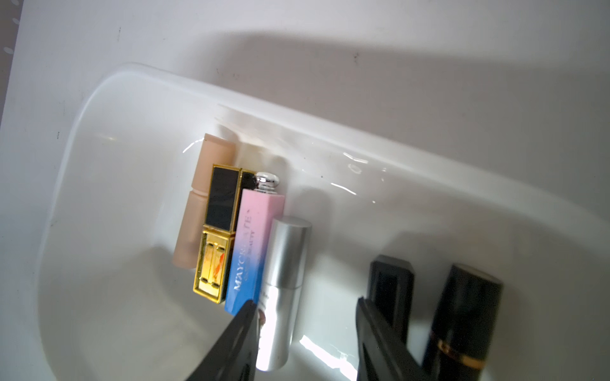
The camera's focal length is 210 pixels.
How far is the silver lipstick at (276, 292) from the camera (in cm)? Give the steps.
Physical size ≈ 2.2 cm
Opposite edges: (260, 290), (299, 297)
Apparent size = √((299 − 260)² + (297 − 290)²) = 40 px
Depth = focal length × physical size / apparent size = 210 × 2.2 / 40 = 11.6 cm
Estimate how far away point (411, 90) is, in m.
0.116
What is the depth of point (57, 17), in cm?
28.5
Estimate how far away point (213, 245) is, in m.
0.130
